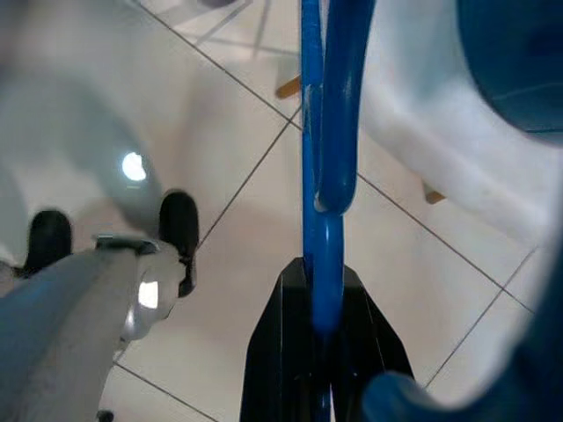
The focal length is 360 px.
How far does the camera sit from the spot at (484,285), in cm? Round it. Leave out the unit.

79

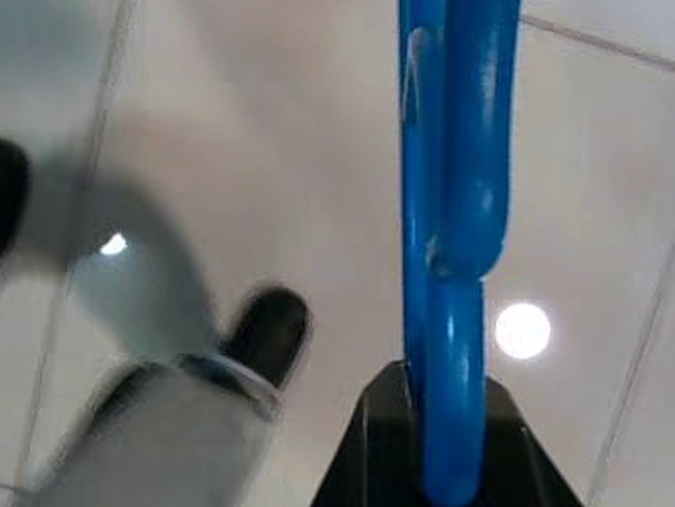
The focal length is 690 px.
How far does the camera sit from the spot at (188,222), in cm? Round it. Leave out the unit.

66

